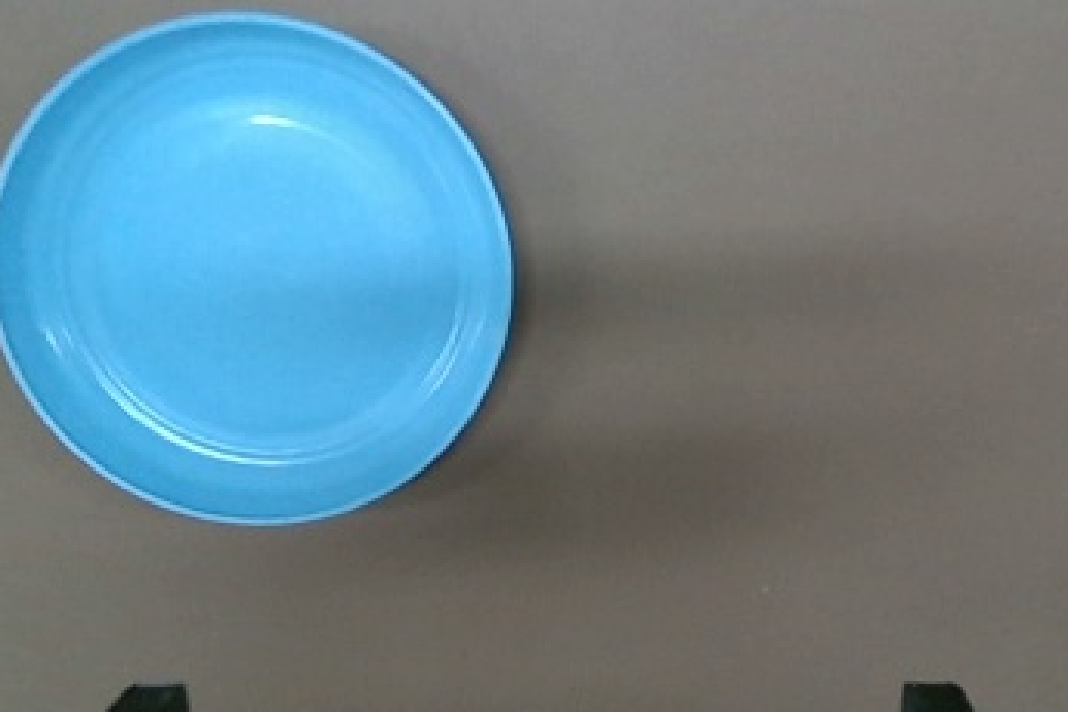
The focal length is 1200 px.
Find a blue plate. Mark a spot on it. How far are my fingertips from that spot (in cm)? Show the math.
Where the fingertips would meet: at (550, 708), depth ~ 16.4 cm
Blue plate: at (249, 255), depth ~ 47.1 cm
Forward = object depth - fingertip depth = 47.1 - 16.4 = 30.7 cm
Right of the fingertips ~ -13.7 cm
Down from the fingertips ~ -6.2 cm
Straight-line distance = sqrt(forward**2 + right**2 + down**2) = sqrt(30.7**2 + (-13.7)**2 + (-6.2)**2) = 34.2 cm
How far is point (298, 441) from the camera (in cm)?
48.1
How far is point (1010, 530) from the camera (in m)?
0.511
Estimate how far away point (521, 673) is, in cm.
51.2
